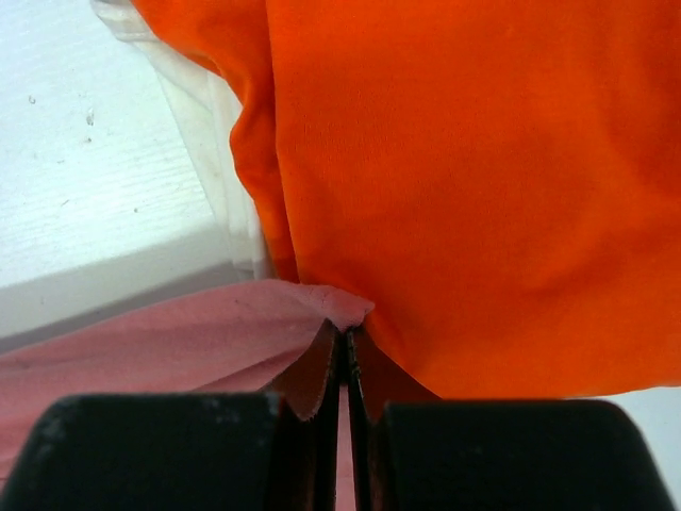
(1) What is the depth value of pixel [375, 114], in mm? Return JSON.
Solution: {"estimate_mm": 139}
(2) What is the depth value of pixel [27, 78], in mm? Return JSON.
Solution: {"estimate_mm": 187}
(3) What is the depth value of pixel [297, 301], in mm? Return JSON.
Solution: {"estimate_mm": 163}
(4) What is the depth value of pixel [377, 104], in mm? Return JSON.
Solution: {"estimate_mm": 138}
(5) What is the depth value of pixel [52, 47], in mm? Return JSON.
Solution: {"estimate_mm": 183}
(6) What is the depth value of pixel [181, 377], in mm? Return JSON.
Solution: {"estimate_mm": 189}
